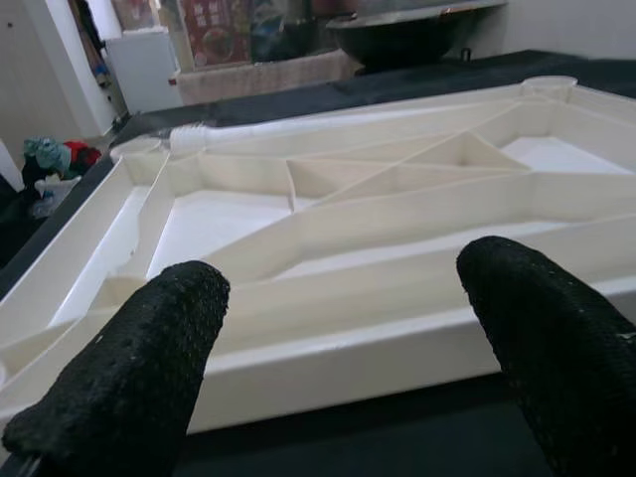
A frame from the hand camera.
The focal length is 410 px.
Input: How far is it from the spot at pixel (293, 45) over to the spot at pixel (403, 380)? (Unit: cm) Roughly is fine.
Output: About 114 cm.
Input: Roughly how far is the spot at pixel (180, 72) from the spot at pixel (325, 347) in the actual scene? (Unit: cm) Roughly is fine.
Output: About 116 cm.
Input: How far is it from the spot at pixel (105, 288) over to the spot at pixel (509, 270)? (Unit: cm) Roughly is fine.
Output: About 18 cm.
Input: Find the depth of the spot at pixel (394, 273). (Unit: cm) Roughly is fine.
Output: About 16 cm.
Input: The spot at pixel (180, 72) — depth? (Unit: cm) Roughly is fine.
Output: About 112 cm.
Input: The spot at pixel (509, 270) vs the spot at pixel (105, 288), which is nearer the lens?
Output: The spot at pixel (509, 270).
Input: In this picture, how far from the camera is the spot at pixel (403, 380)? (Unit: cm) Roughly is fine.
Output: About 16 cm.
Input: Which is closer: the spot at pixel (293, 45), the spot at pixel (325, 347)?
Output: The spot at pixel (325, 347).
